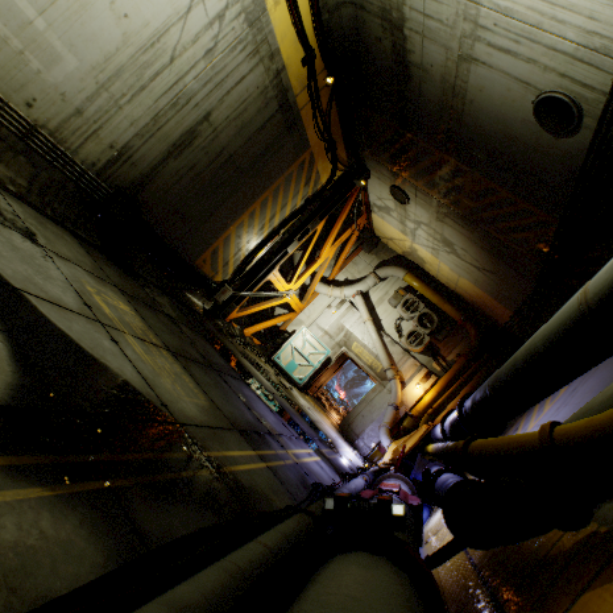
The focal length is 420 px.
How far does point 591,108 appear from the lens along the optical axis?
6.67 m

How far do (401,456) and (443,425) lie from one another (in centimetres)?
339

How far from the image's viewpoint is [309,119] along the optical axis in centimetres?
1053

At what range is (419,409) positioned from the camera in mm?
15715

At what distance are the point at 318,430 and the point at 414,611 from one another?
9755mm

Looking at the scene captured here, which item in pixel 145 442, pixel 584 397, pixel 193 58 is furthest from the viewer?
pixel 193 58

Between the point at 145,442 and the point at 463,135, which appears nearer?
the point at 145,442

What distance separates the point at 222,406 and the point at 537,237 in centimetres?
865

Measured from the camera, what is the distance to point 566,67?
6.44 meters

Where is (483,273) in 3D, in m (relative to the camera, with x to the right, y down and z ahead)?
(5.75, -1.08, 13.92)

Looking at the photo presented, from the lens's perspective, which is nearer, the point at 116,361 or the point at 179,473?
the point at 179,473

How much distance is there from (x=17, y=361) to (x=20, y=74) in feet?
16.6

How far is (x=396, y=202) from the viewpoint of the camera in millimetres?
14556

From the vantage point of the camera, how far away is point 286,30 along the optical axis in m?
8.30

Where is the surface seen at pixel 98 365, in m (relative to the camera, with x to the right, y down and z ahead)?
(-1.80, 0.51, 3.61)

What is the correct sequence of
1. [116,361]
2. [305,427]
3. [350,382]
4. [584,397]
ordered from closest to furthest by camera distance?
[116,361]
[584,397]
[305,427]
[350,382]

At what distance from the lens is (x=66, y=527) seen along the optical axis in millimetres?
1923

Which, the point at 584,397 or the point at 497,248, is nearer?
the point at 584,397

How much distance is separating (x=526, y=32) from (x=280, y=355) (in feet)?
42.1

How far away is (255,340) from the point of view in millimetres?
17002

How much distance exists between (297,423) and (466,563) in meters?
4.93

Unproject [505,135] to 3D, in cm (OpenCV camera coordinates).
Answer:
(395, -341, 842)

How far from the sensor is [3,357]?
2582mm
